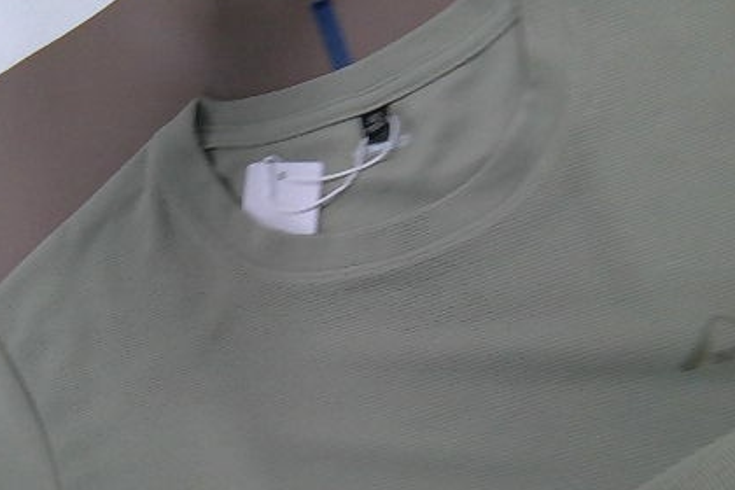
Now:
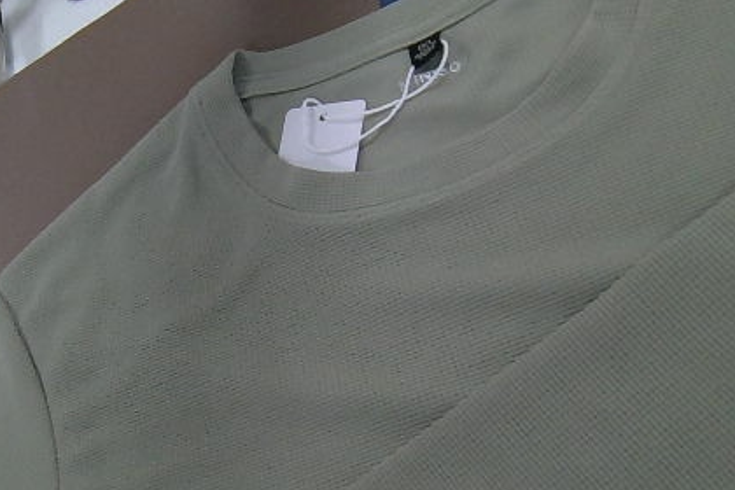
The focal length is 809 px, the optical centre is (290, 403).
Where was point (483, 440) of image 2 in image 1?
[432, 485]
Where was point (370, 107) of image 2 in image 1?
[326, 173]
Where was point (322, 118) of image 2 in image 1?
[282, 177]
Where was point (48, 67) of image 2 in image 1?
[1, 84]
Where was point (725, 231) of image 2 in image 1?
[630, 323]
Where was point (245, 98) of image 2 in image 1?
[208, 149]
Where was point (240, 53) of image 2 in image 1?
[201, 101]
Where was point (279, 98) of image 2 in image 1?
[240, 152]
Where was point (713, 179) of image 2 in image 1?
[623, 272]
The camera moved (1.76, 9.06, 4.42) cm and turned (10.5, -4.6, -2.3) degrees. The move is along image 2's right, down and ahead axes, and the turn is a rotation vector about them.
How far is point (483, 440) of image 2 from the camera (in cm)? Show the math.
Match in image 1: (432, 485)
Lens distortion: small
With the camera's turn undone = (432, 485) rotated by (-10.5, 4.6, 2.3) degrees = (500, 650)
Shift in y = 650 - 440 = 210 px
Pixels from centre = 650 - 403 = 247 px
Depth = (focal length * move down - pixels from centre * move ahead) / shift = (809 * 9.06 - 247 * 4.42) / 210 = (7329.54 - 1091.74) / 210 = 6237.8 / 210 = 29.7 cm
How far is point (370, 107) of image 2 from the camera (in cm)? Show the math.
Match in image 1: (326, 173)
Lens distortion: small
With the camera's turn undone = (326, 173) rotated by (-10.5, 4.6, 2.3) degrees = (395, 329)
Shift in y = 329 - 107 = 222 px
Pixels from centre = 329 - 403 = -74 px
Depth = (focal length * move down - pixels from centre * move ahead) / shift = (809 * 9.06 - (-74) * 4.42) / 222 = (7329.54 - (-327.08)) / 222 = 7656.62 / 222 = 34.5 cm
